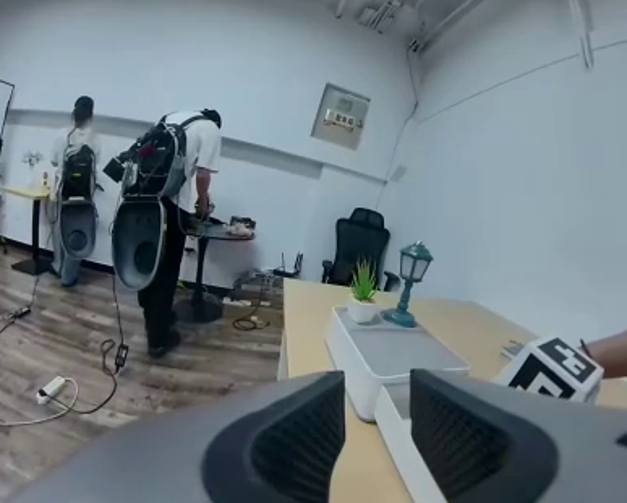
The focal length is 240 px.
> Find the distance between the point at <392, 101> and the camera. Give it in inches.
85.3 inches or so.
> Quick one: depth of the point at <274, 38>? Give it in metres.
I'd say 1.933 metres.
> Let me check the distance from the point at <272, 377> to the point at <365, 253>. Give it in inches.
It comes to 52.0 inches.
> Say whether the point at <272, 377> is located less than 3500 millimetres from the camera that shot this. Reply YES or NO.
YES
